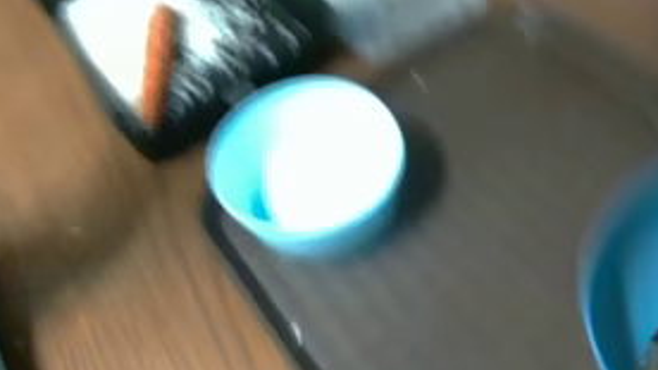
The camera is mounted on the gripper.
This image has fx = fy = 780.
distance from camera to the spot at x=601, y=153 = 49.8 cm
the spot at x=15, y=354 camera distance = 49.2 cm
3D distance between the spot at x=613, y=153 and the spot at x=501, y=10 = 15.7 cm
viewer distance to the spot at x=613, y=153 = 49.7 cm
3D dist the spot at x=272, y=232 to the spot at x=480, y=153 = 15.2 cm
